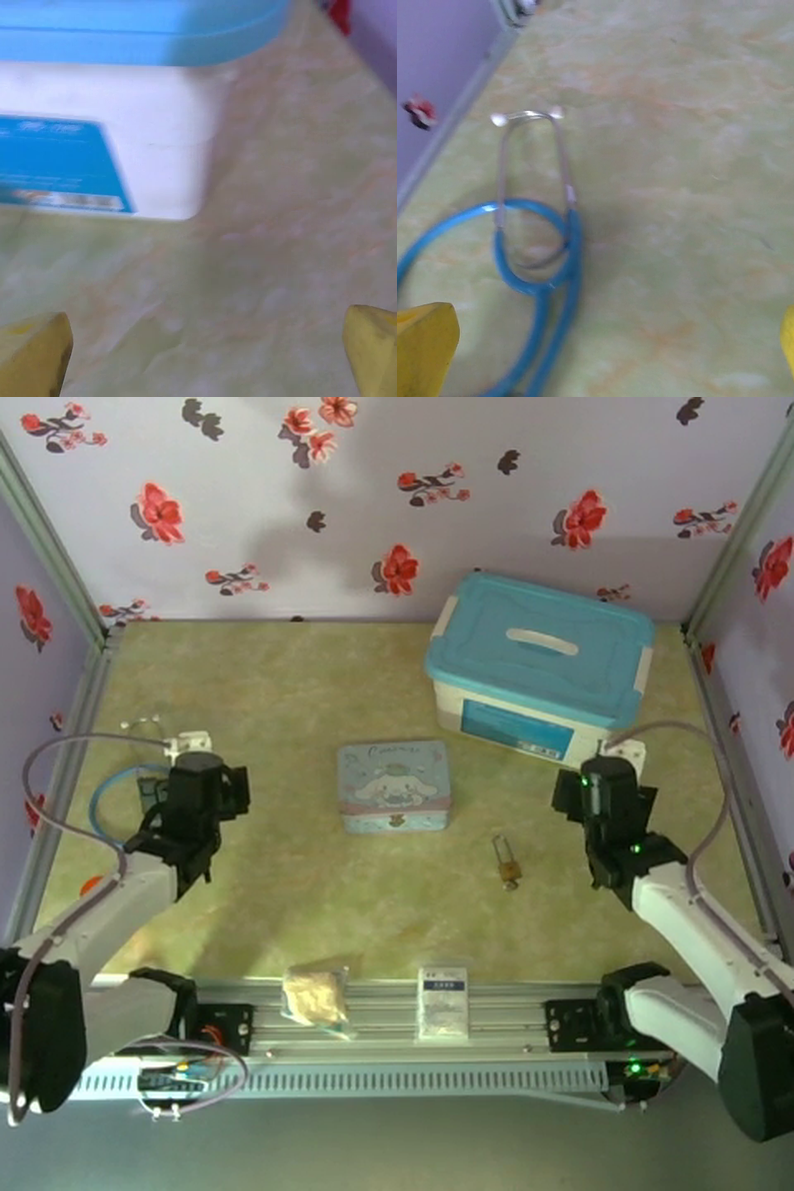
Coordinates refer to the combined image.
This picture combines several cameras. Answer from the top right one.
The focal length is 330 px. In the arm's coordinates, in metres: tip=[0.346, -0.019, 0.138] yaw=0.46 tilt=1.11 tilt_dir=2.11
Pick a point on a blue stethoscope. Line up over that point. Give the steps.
Blue stethoscope: at (574, 239)
Spot straight below the gripper: (648, 360)
Gap right in the picture ≈ -0.049 m
Gap up in the picture ≈ 0.078 m
Picture right, in the arm's axes = (cos(yaw), sin(yaw)) = (cos(0.46), sin(0.46)) = (0.896, 0.444)
Picture up, in the arm's axes = (-sin(yaw), cos(yaw)) = (-0.444, 0.896)
Move = gap right * picture right + gap up * picture up = -0.049 * (0.896, 0.444) + 0.078 * (-0.444, 0.896) = (-0.079, 0.048) m
New position = tip + move = (0.346, -0.019) + (-0.079, 0.048) = (0.267, 0.029) m
Length of the move = sqrt((-0.079)^2 + 0.048^2) = 0.092 m
Lined up before the move (within 0.02 m)? 0.092 >= 0.02, so no
